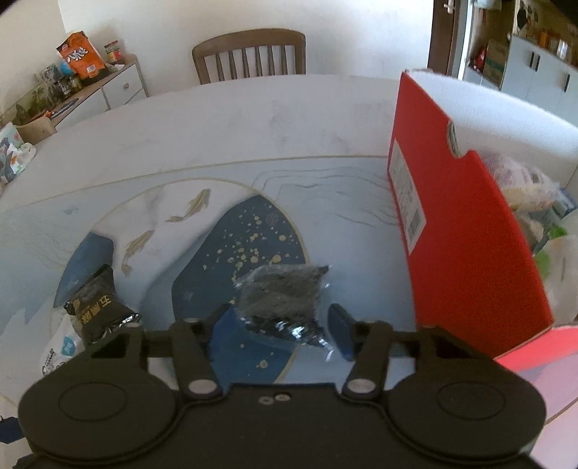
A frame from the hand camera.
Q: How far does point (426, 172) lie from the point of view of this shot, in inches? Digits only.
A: 6.0
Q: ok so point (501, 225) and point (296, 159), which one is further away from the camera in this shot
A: point (296, 159)
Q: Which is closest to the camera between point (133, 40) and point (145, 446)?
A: point (145, 446)
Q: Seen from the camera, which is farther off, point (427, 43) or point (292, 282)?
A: point (427, 43)
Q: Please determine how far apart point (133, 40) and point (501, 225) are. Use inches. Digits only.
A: 53.4
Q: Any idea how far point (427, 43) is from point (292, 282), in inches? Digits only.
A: 49.9
